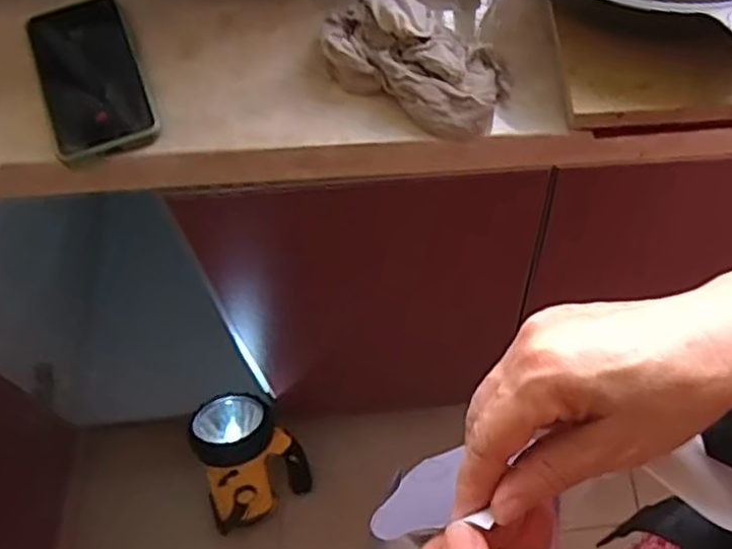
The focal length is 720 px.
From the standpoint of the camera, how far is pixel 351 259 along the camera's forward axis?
40.98 inches

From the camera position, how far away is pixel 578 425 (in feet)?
0.832

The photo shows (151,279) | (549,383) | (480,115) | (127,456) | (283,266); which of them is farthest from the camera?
(151,279)

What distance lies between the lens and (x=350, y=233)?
102.0 cm

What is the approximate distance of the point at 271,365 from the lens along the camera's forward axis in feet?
3.516

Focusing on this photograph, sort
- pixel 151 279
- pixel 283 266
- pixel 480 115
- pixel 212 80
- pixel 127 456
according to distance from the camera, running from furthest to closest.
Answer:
1. pixel 151 279
2. pixel 127 456
3. pixel 283 266
4. pixel 212 80
5. pixel 480 115

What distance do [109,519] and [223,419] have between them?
0.247 metres

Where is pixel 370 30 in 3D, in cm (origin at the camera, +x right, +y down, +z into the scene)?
(0.6, -19.2, 58.1)

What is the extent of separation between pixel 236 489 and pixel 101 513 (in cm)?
21.4

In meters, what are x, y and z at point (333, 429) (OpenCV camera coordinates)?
(-0.048, 0.252, 1.187)

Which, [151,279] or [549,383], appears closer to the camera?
[549,383]

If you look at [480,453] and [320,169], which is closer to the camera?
[480,453]

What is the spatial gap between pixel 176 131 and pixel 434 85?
0.202 metres

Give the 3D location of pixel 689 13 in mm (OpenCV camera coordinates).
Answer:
(233, -188, 498)

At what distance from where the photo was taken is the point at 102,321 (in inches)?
57.49

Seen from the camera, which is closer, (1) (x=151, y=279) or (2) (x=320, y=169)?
(2) (x=320, y=169)

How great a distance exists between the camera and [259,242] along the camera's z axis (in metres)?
1.016

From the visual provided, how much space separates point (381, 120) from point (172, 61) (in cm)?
18.7

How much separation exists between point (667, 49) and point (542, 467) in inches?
15.68

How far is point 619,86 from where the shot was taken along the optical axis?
544 mm

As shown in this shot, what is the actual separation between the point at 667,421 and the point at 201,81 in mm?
492

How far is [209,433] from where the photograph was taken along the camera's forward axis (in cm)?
108.0

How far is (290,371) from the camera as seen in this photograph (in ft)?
3.556
